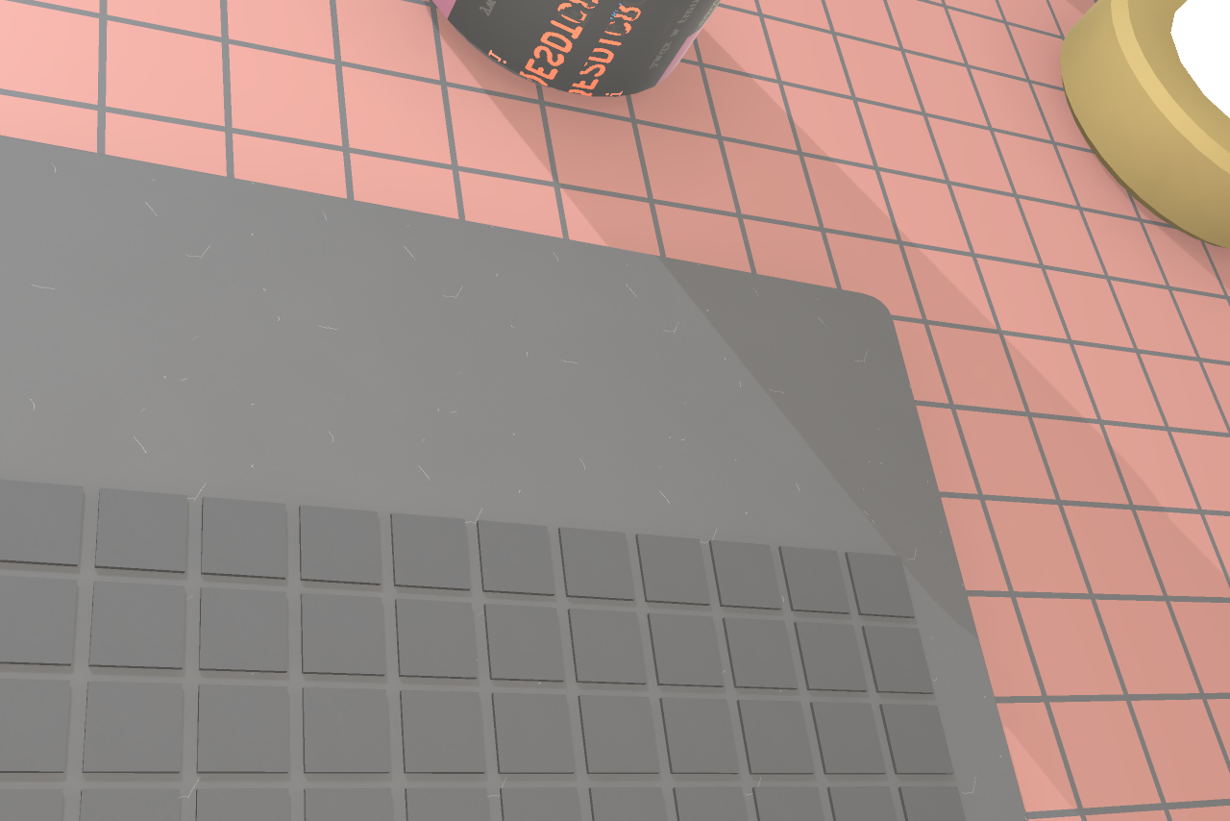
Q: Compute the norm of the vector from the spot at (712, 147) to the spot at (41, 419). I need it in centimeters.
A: 21.5
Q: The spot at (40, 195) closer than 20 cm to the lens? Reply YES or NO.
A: NO
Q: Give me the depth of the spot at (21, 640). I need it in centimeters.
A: 24.3
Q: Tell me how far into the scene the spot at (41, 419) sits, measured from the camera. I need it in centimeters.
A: 26.6
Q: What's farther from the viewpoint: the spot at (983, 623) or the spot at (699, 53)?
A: spot at (699, 53)
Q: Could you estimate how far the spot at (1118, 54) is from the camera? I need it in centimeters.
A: 48.6
